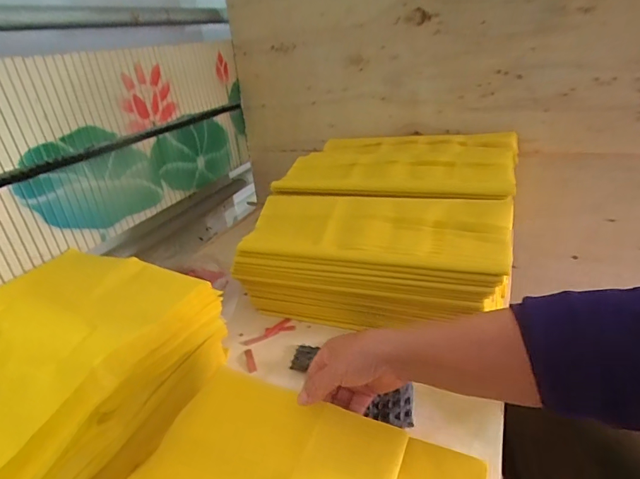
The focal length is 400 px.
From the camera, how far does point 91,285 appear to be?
0.510 meters

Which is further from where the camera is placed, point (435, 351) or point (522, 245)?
point (522, 245)

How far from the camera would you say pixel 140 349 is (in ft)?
1.387

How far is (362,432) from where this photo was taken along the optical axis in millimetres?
388

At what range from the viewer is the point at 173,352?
461mm

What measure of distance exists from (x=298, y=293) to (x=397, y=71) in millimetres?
561

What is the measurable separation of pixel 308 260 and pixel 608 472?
0.380 meters

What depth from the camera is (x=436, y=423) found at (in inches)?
17.71

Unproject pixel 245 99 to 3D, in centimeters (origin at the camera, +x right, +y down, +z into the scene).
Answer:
(-18.5, -34.9, 100.2)

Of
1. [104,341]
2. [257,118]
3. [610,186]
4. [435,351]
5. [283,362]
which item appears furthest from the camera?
[257,118]

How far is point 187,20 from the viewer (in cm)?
95.0

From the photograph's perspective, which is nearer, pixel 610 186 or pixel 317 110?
pixel 610 186

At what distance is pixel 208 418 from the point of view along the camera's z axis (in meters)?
0.424

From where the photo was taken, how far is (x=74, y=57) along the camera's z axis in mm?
617

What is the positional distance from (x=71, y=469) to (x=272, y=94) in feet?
2.726

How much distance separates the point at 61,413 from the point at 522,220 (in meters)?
0.849

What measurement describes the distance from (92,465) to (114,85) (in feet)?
1.909

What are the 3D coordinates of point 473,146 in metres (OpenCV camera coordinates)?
(0.279, -0.170, 0.733)

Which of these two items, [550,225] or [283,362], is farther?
[550,225]

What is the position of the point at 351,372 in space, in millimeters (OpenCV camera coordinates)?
(30, 127, 383)

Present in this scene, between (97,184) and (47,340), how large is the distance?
328mm

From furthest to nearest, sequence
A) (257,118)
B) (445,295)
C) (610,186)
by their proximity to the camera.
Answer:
(257,118)
(610,186)
(445,295)

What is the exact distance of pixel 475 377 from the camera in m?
0.351
